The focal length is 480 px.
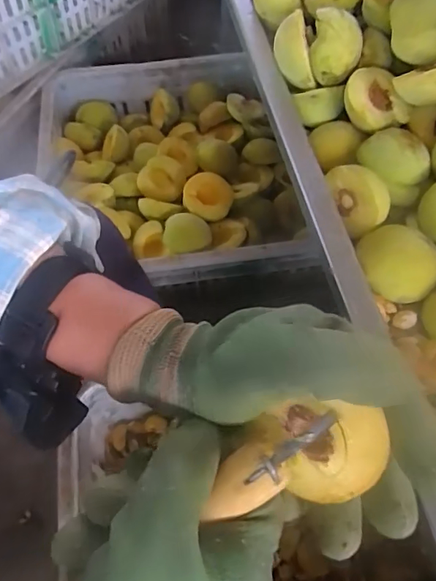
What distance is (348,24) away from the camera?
376 mm

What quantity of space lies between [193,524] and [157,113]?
0.62 m

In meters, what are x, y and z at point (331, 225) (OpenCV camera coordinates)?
(0.079, -0.046, 0.337)

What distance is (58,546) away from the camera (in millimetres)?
200

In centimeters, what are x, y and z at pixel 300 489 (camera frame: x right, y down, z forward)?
(3.8, 9.2, 22.3)

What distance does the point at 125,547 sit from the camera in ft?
0.58

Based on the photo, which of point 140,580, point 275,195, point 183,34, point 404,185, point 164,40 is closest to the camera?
point 140,580

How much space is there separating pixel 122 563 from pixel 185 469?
0.04 meters

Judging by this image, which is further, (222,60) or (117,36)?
(117,36)

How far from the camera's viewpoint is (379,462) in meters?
0.20

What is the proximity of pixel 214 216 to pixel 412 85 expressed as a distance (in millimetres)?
265

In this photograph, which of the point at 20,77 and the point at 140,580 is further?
the point at 20,77

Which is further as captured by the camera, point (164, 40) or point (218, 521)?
point (164, 40)

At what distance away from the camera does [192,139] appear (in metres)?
0.65

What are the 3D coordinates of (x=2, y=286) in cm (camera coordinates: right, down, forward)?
(-11.2, -0.2, 24.2)

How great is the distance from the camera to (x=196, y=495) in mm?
190

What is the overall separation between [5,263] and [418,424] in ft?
0.68

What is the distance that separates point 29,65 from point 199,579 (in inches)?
27.62

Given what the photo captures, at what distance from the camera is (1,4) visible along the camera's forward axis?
0.57 meters

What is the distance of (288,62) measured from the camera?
1.301 ft

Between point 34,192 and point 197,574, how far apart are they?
0.711 feet

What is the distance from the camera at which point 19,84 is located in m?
0.66

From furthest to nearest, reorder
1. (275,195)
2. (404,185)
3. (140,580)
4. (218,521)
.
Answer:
(275,195)
(404,185)
(218,521)
(140,580)
